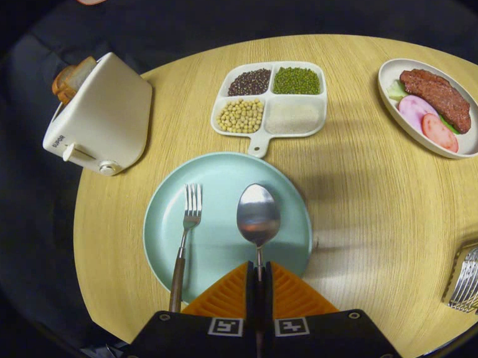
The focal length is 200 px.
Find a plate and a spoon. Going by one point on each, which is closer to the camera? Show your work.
Plate: at (226, 172), depth ≈ 26.0 cm
Spoon: at (256, 212), depth ≈ 18.6 cm
Compare the depths: 18.6 < 26.0
Closer to the camera: spoon
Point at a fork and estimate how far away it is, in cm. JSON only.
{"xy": [193, 209], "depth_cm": 25.8}
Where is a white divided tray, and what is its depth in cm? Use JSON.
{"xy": [295, 111], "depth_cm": 26.3}
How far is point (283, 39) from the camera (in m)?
0.356
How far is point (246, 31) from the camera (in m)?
0.404
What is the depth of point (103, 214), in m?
0.322
